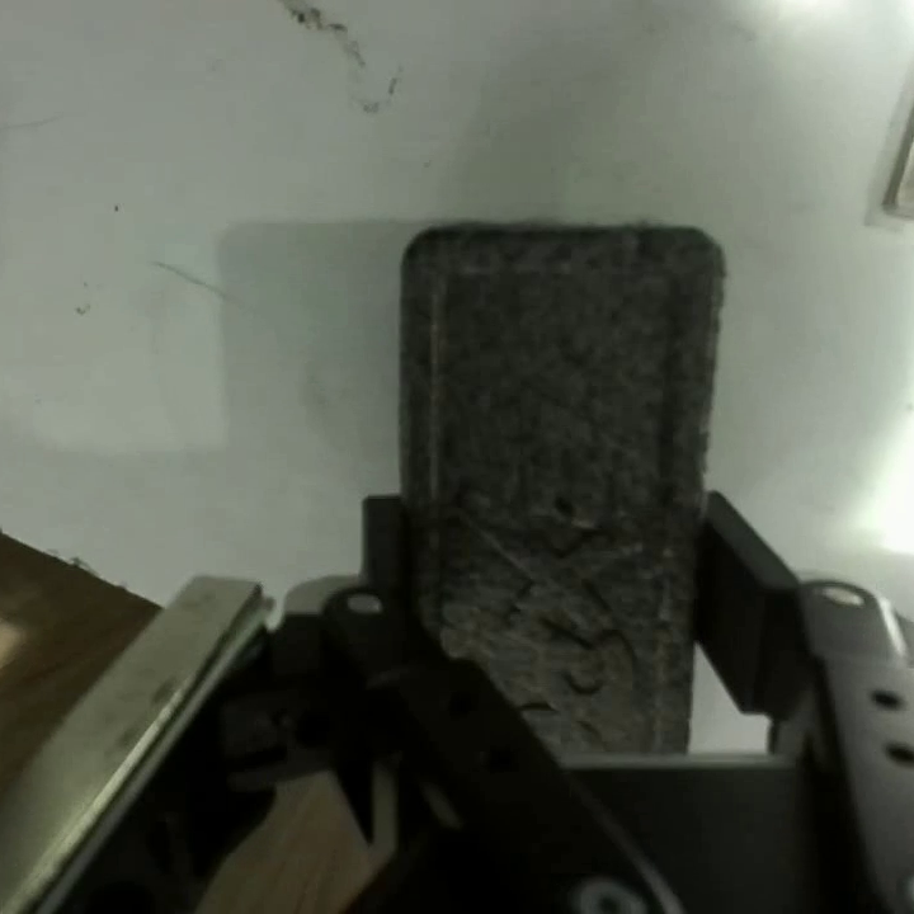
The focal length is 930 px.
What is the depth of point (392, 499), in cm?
15.7
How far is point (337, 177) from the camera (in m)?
0.187
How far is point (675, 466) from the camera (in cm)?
14.2
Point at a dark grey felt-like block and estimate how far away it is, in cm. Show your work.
Location: (566, 368)
Edge pixels: (401, 486), (703, 491)
Apparent size = sqrt((703 - 401)^2 + (491 - 486)^2) = 302 px
Actual size ≈ 4.7 cm
Depth = focal length * actual size / apparent size = 930 * 4.7 / 302 = 14.5 cm
